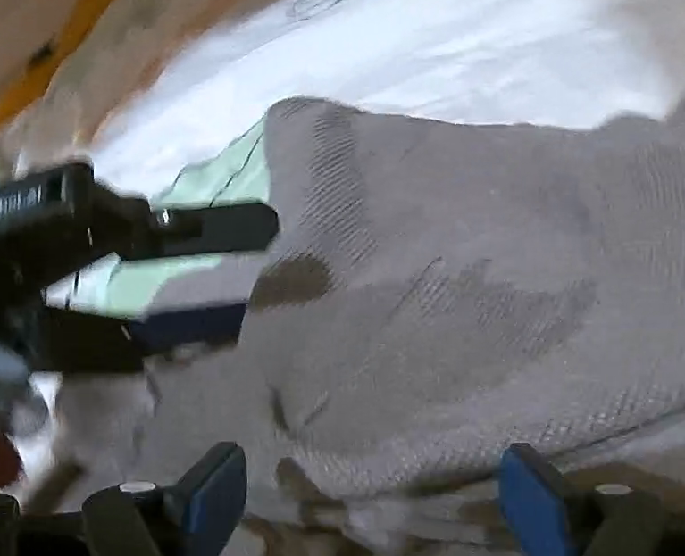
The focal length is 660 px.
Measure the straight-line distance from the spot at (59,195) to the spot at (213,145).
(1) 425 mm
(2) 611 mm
1
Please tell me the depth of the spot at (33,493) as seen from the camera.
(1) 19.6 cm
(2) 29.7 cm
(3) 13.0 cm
2
